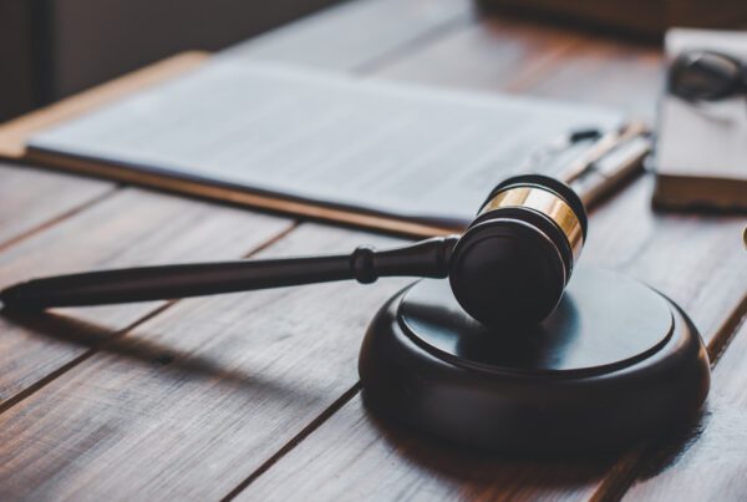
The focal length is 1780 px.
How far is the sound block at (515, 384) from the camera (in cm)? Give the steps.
Endpoints: (360, 378), (707, 349)
True size ≈ 9.2 cm
Apparent size = √((707 - 360)² + (378 - 349)²) = 348 px
Distance = focal length × true size / apparent size = 1780 × 9.2 / 348 = 47.1 cm
